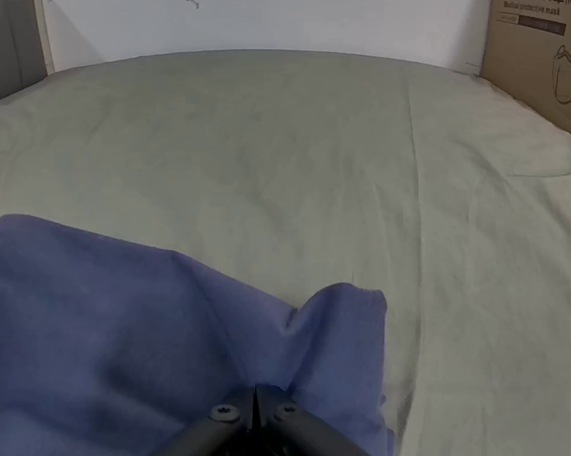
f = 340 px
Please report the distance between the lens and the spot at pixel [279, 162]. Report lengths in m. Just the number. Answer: 0.280
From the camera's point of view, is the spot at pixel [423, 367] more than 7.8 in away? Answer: no
